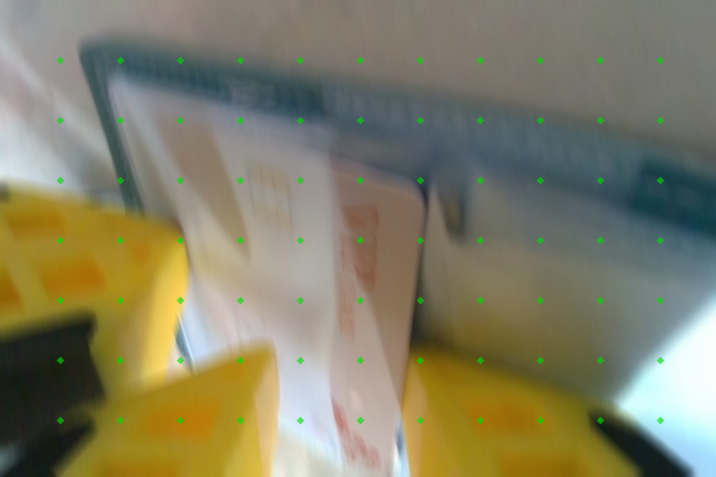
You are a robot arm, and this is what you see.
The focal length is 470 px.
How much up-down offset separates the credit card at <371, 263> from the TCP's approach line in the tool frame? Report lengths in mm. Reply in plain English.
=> It's 29 millimetres up.
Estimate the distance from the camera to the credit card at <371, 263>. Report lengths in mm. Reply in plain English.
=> Somewhere near 75 millimetres.
